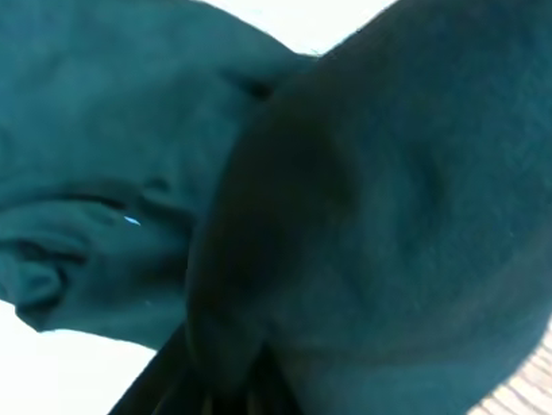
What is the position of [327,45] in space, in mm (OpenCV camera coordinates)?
(23, -76, 209)

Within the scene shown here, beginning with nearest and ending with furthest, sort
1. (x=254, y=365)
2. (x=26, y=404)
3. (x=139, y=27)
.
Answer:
(x=254, y=365) → (x=139, y=27) → (x=26, y=404)

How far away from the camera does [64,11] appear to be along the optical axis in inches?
7.22

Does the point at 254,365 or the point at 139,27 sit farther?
the point at 139,27

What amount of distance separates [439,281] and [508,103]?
8.3cm

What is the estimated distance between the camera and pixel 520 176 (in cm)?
20.7

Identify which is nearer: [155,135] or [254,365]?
[254,365]

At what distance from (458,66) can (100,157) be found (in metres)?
0.167

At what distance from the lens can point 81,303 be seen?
0.216 m

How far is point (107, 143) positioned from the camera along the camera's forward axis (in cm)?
20.3

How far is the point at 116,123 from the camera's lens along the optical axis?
201 millimetres

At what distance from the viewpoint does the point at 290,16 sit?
20.3 cm

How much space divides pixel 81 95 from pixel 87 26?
0.031 meters

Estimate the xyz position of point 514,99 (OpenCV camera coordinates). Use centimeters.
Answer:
(10.1, -4.6, 19.8)

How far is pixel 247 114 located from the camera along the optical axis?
0.675ft

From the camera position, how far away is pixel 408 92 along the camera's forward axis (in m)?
0.198

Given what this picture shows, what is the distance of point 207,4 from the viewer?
0.197 meters

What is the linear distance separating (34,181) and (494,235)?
21.9 cm

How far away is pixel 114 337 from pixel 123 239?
0.054 meters

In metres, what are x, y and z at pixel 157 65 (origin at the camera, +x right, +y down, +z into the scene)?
(-0.055, -0.065, 0.197)

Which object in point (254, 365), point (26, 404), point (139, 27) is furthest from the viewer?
point (26, 404)

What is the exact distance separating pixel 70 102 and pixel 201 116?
6.2 cm
